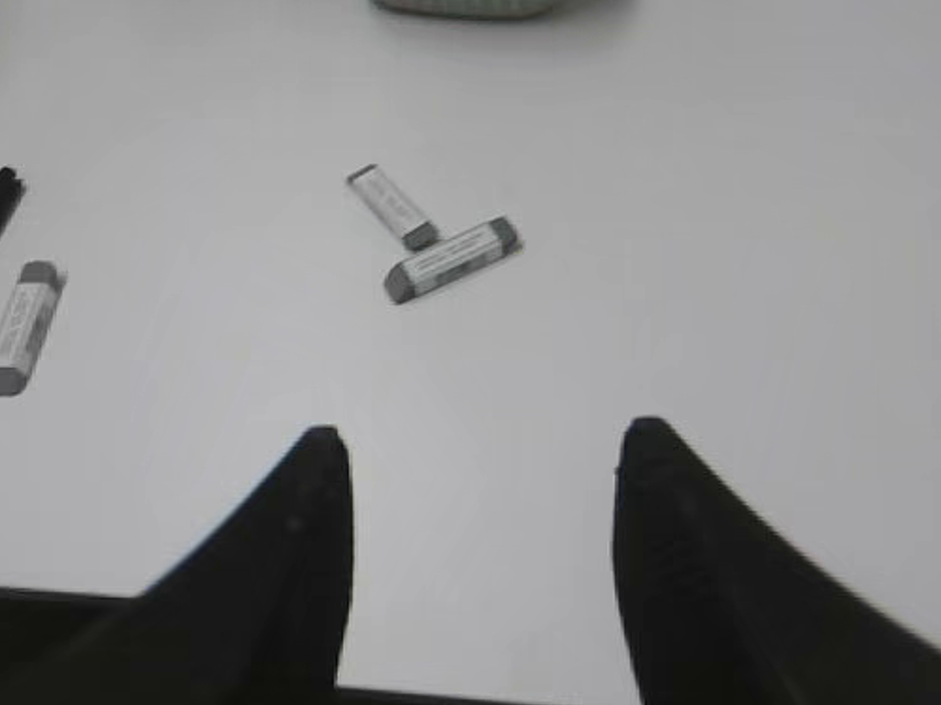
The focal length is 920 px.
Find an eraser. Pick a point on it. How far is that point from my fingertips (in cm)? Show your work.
Where the fingertips would meet: at (487, 489), depth ~ 12.1 cm
Eraser: at (481, 245), depth ~ 41.4 cm
Forward = object depth - fingertip depth = 41.4 - 12.1 = 29.3 cm
Right of the fingertips ~ -0.5 cm
Down from the fingertips ~ -4.7 cm
Straight-line distance = sqrt(forward**2 + right**2 + down**2) = sqrt(29.3**2 + (-0.5)**2 + (-4.7)**2) = 29.7 cm
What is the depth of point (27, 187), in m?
0.472
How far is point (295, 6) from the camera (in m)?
0.539
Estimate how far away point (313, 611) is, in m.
0.098
